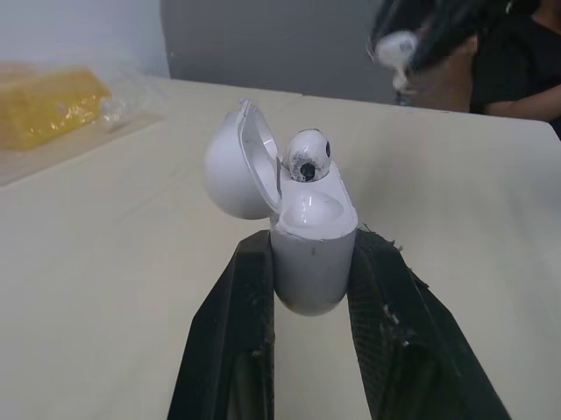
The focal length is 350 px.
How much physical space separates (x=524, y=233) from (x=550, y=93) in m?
0.827

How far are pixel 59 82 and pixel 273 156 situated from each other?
0.501 meters

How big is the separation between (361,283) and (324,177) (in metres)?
0.027

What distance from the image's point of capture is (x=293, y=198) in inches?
3.12

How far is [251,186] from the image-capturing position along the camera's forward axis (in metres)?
0.073

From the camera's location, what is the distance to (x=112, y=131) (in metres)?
0.462

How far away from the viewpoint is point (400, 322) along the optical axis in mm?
61

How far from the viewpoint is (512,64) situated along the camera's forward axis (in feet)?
2.948

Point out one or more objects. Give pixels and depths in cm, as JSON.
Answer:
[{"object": "white earbud case", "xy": [302, 237], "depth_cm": 7.3}]

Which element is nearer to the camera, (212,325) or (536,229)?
(212,325)

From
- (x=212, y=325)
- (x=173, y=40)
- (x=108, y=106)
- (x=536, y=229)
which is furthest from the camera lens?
(x=173, y=40)

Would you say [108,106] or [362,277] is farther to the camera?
[108,106]

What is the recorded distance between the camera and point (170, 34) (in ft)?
2.667

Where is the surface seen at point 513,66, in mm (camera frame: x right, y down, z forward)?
(620, -390, 901)

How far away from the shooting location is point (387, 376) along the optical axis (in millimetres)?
63

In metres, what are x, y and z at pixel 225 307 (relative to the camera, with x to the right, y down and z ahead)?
(-0.011, 0.018, 0.065)

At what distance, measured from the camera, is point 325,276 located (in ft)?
0.259
